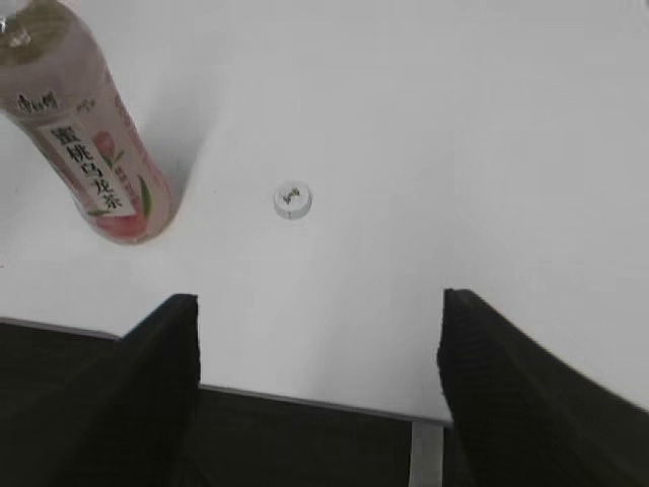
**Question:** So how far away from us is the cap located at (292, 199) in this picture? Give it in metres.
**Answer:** approx. 0.395 m

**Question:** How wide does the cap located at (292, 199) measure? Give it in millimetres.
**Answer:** approx. 31 mm

